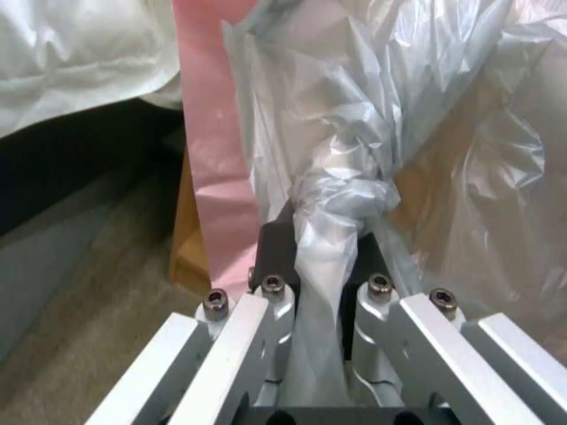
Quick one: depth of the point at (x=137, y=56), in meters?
approx. 0.301 meters
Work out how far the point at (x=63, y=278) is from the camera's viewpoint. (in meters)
approx. 0.525 meters
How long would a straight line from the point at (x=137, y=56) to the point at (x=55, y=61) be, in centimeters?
approx. 7.7 centimeters
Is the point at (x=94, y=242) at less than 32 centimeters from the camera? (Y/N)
N
